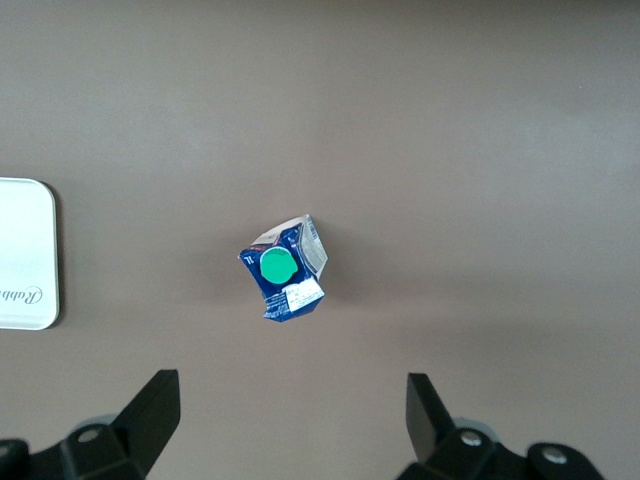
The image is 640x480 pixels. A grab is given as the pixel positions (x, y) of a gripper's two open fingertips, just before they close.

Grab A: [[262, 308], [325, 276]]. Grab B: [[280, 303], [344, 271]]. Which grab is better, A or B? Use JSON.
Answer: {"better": "A", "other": "finger_hits_object"}

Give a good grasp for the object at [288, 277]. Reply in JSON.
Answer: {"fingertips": [[253, 290], [318, 259]]}

